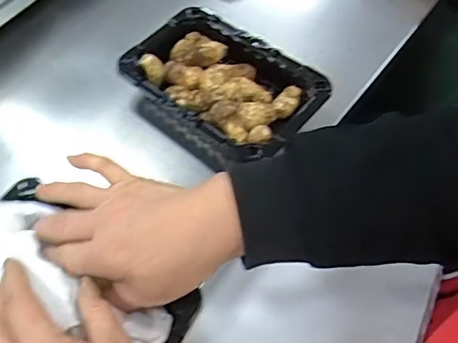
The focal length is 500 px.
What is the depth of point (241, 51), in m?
0.482
